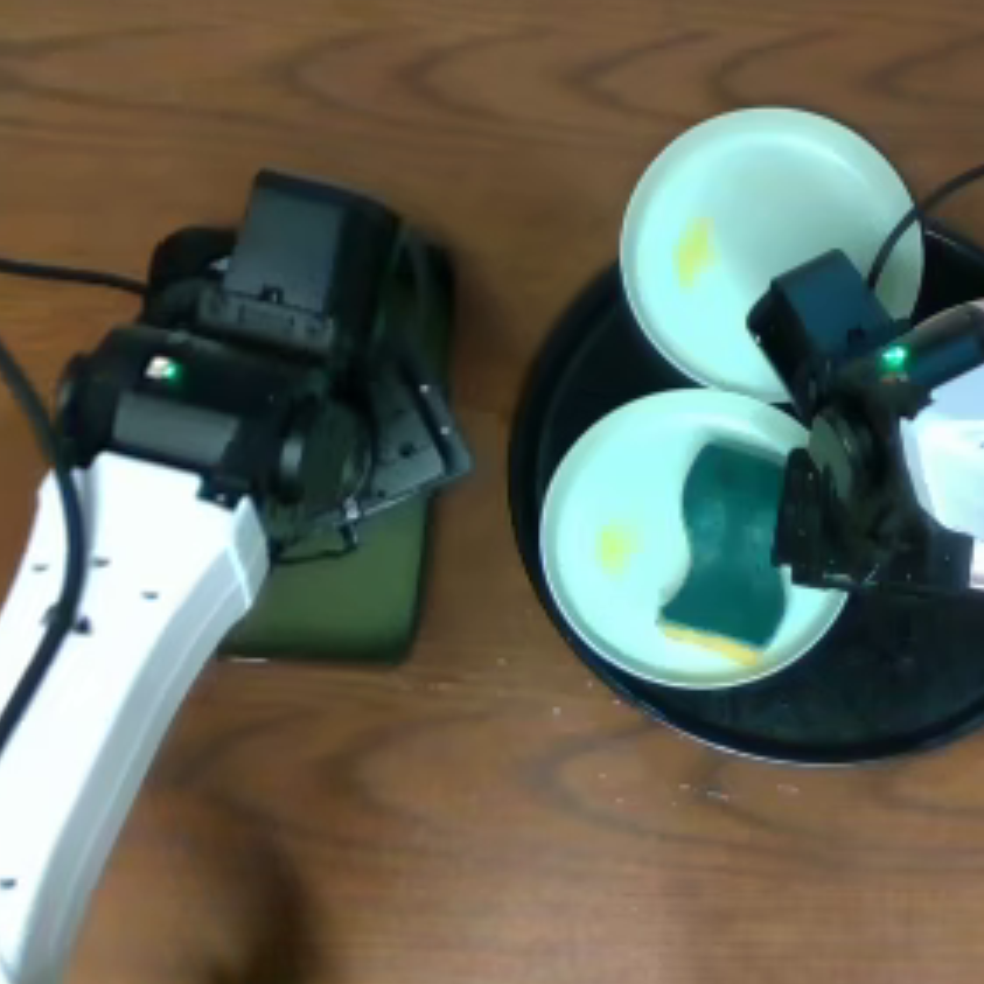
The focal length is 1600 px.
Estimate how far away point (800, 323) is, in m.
0.733
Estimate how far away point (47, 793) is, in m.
0.439
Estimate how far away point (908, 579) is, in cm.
81.4
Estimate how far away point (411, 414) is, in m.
0.693
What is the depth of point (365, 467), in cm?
65.7
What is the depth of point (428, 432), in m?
0.693
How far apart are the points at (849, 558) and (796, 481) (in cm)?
5.0
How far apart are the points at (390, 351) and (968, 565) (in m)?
0.319
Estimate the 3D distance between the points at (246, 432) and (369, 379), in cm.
19.2
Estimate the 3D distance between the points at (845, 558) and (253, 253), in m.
0.369
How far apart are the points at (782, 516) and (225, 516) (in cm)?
39.5
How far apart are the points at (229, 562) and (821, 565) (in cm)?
39.2
